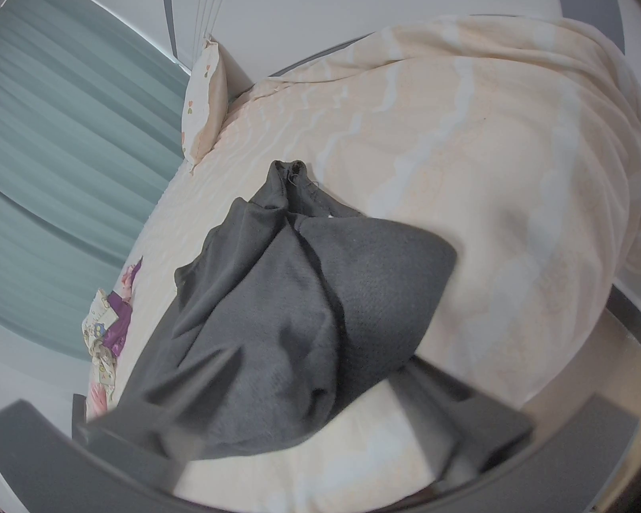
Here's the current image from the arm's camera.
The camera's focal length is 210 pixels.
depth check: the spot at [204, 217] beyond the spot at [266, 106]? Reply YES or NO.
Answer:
NO.
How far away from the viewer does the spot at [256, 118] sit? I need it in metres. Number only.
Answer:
0.387
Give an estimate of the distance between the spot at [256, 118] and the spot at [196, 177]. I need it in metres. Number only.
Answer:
0.244
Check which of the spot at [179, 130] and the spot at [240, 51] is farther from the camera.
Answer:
spot at [179, 130]
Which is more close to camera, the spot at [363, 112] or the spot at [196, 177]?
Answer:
spot at [363, 112]
